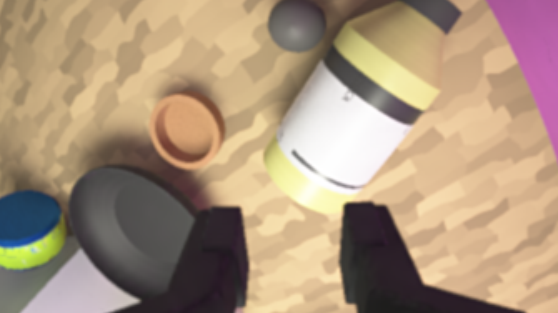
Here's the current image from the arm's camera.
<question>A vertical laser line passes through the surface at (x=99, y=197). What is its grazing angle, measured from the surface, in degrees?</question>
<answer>57°</answer>
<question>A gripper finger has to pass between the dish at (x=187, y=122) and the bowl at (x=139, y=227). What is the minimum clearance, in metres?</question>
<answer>0.012 metres</answer>
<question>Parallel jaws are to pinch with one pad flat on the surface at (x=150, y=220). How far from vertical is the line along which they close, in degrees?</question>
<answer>0°</answer>
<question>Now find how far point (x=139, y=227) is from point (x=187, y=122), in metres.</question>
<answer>0.113 metres</answer>
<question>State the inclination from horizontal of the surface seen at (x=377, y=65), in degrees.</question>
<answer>16°</answer>
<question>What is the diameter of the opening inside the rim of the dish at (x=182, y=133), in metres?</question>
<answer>0.042 metres</answer>
